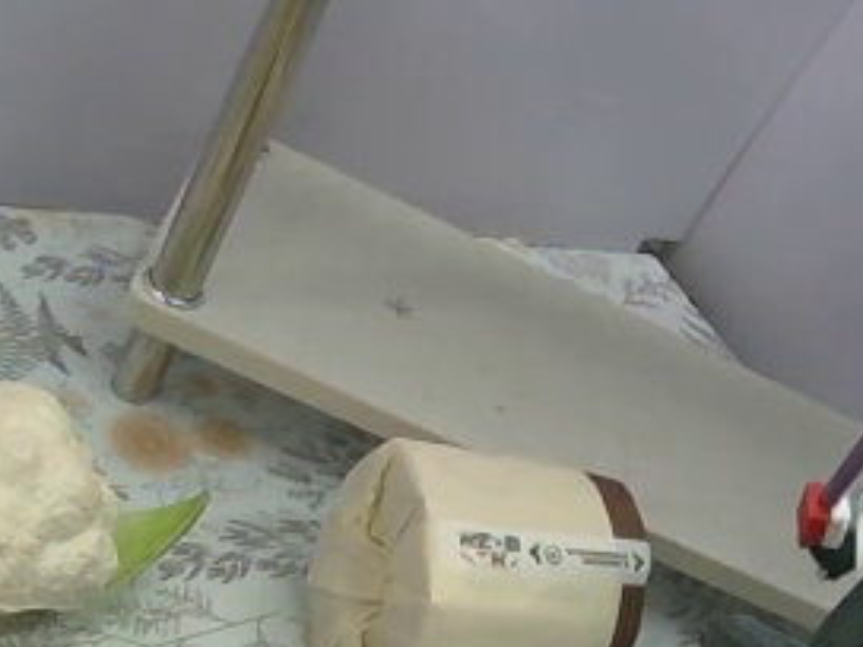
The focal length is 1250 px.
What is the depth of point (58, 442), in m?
0.471
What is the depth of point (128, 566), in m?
0.510
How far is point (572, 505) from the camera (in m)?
0.525
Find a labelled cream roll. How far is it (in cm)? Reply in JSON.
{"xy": [474, 578], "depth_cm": 48.6}
